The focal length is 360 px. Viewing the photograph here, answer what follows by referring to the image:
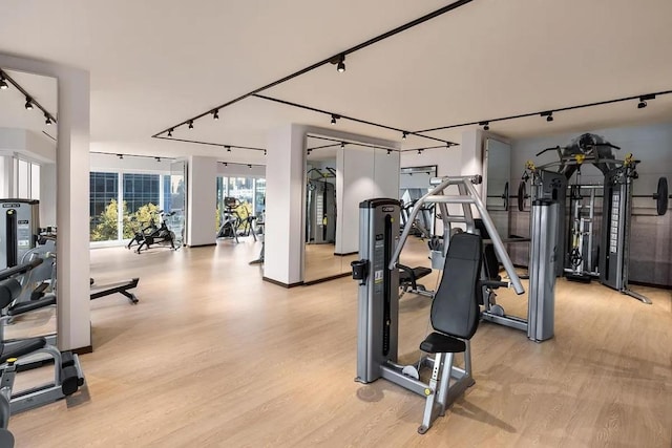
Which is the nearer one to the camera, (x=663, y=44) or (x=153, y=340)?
(x=663, y=44)

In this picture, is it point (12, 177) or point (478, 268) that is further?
point (12, 177)

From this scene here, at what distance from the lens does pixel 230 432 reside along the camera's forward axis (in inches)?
83.7

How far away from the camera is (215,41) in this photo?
2604mm

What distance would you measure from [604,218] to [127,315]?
6873 millimetres

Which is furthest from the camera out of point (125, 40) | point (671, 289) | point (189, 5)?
point (671, 289)

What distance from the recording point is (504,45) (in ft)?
8.73

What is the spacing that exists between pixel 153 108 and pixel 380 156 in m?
3.86

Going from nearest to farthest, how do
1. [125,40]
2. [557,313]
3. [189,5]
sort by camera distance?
[189,5], [125,40], [557,313]

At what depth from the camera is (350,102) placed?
422 cm

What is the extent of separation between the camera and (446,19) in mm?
2303

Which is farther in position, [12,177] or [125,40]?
[12,177]

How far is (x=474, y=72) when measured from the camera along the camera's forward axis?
10.7 ft

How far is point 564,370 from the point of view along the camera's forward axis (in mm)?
2936

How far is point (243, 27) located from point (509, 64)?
2.16 m

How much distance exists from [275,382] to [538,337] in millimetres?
2553

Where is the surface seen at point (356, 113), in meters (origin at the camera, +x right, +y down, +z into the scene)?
(0.27, -1.45, 4.79)

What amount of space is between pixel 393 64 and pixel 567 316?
354cm

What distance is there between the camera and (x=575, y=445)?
6.72ft

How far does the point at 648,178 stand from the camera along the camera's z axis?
580 centimetres

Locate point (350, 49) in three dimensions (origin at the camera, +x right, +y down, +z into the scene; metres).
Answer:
(0.11, -1.31, 2.74)

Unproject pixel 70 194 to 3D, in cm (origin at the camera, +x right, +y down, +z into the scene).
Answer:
(-226, -25, 310)

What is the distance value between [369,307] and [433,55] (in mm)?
2017
